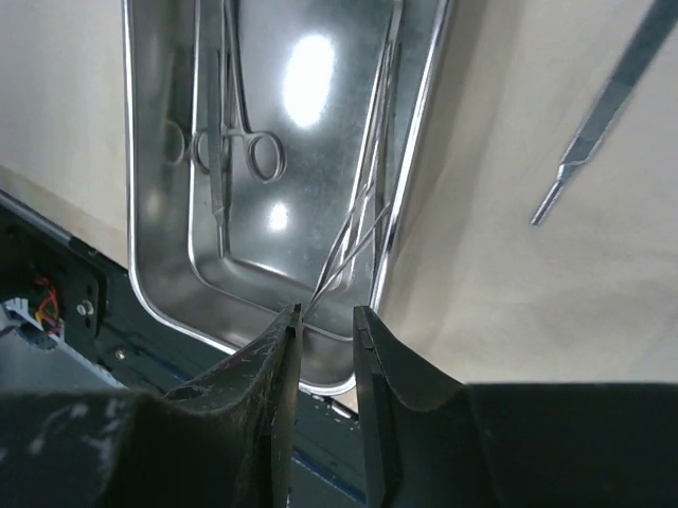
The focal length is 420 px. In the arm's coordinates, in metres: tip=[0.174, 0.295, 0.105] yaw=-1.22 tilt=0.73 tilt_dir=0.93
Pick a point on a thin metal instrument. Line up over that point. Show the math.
Thin metal instrument: at (658, 23)
Going straight down, the gripper lands at: (374, 276)
Gap right in the image ≈ 0.096 m
Gap up in the image ≈ 0.103 m
Image right, in the arm's axes = (cos(yaw), sin(yaw)) = (cos(-1.22), sin(-1.22)) = (0.344, -0.939)
Image up, in the arm's axes = (-sin(yaw), cos(yaw)) = (0.939, 0.344)
Move = gap right * image right + gap up * image up = 0.096 * (0.344, -0.939) + 0.103 * (0.939, 0.344) = (0.130, -0.055) m
Goal = tip + move = (0.174, 0.295) + (0.130, -0.055) = (0.304, 0.240) m
Distance to move = sqrt(0.130^2 + (-0.055)^2) = 0.141 m
Lined up before the move (within 0.02 m)? 0.141 >= 0.02, so no
